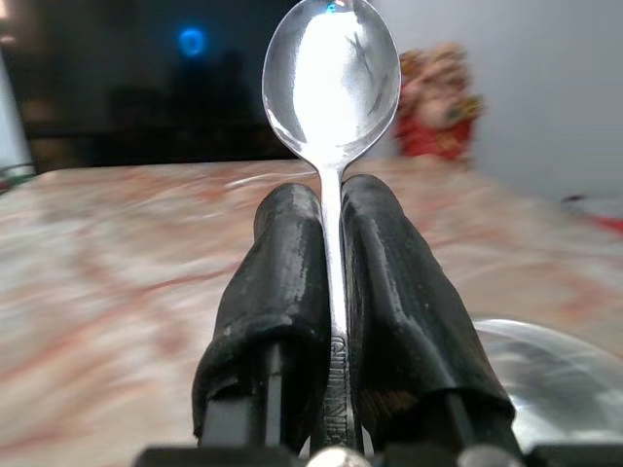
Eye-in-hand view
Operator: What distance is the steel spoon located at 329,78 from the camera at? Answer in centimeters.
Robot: 11.7cm
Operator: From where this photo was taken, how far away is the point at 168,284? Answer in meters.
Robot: 0.380m
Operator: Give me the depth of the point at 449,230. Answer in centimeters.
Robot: 51.0cm
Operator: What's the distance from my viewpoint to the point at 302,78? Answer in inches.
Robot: 4.6in
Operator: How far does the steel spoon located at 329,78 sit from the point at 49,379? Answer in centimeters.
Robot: 27.6cm
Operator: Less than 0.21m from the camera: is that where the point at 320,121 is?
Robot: yes
